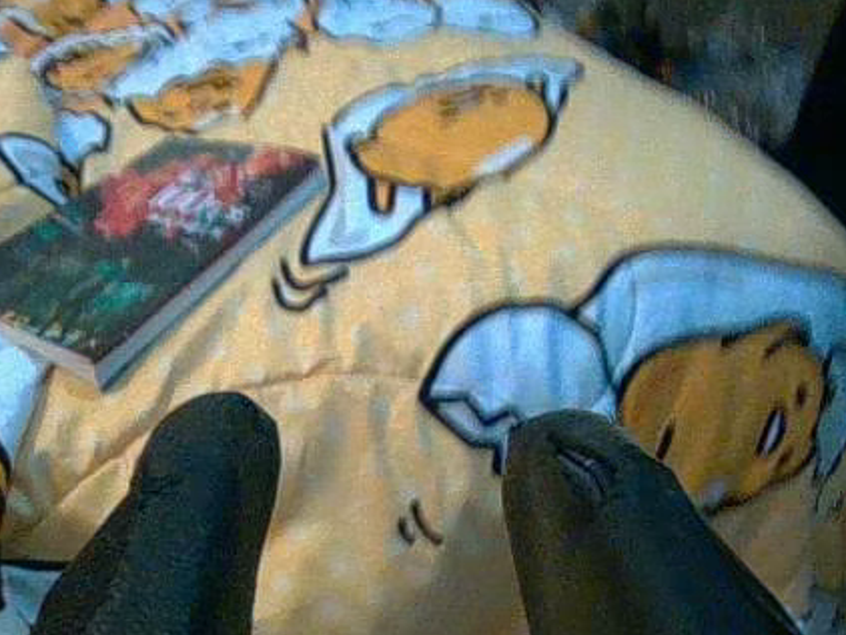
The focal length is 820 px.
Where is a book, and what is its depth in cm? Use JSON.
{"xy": [85, 287], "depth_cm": 45.5}
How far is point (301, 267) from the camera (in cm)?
45.1
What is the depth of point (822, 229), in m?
0.449
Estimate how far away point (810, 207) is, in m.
0.456
